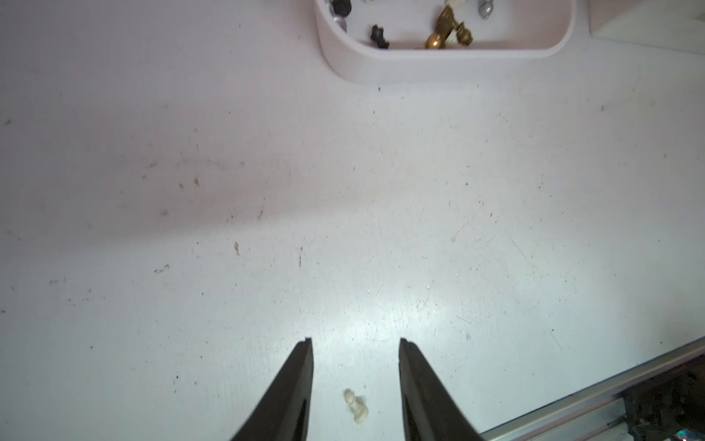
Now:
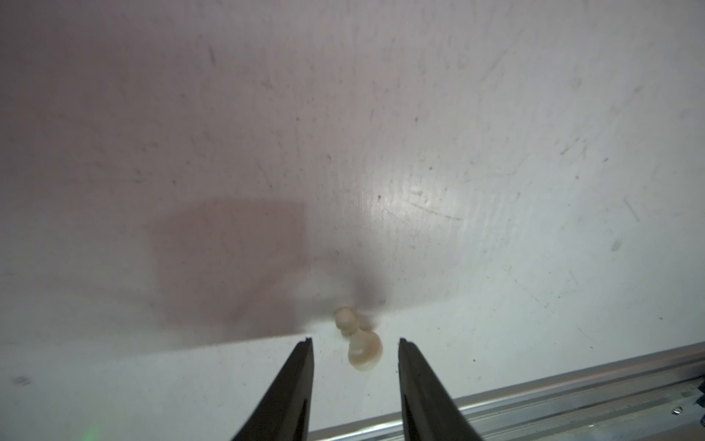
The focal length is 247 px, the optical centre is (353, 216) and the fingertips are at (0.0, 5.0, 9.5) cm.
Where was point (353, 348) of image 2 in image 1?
[355, 412]
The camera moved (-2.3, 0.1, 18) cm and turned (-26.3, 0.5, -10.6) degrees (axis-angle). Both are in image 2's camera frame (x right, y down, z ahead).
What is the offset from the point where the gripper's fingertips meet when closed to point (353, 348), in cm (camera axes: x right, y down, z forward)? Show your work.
Same point in image 1: (355, 412)
Lens distortion: small, but non-square pixels can throw off triangulation
Depth by eye: about 10.4 cm
Right of the camera: about 0.0 cm
Down from the camera: about 5.2 cm
From the fingertips = (right, down, depth) - fingertips = (0.0, 5.2, 10.4) - (0.0, 5.0, 9.5) = (0.0, 0.2, 0.9) cm
Between the fingers? maybe
